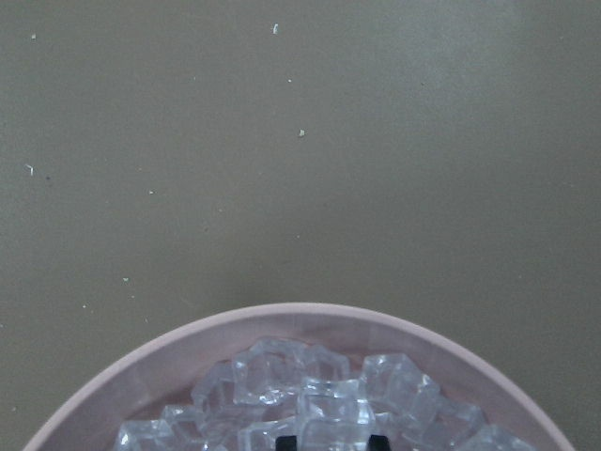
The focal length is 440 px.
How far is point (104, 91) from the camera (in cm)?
26.0
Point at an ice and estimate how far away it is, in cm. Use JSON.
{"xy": [268, 370], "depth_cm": 17.2}
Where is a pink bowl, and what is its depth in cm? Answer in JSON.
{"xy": [155, 375], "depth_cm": 17.9}
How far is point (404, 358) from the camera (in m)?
0.172
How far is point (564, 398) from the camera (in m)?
0.230
